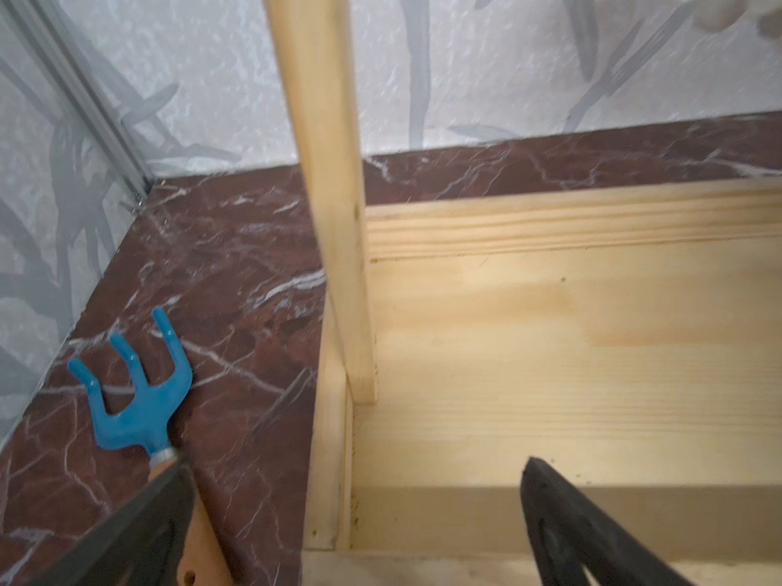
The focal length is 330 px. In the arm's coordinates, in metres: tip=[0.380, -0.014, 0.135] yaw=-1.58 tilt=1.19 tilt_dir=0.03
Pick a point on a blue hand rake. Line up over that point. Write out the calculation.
Blue hand rake: at (141, 398)
Going straight down, the gripper lands at: (373, 534)
Offset right in the image ~ -0.167 m
Offset up in the image ~ 0.078 m
Image right, in the arm's axes = (cos(yaw), sin(yaw)) = (cos(-1.58), sin(-1.58)) = (-0.009, -1.000)
Image up, in the arm's axes = (-sin(yaw), cos(yaw)) = (1.000, -0.009)
Move = offset right * image right + offset up * image up = -0.167 * (-0.009, -1.000) + 0.078 * (1.000, -0.009) = (0.080, 0.166) m
Goal = tip + move = (0.380, -0.014) + (0.080, 0.166) = (0.460, 0.152) m
Length of the move = sqrt(0.080**2 + 0.166**2) = 0.184 m
Lined up already (within 0.02 m)? 0.184 >= 0.02, so no
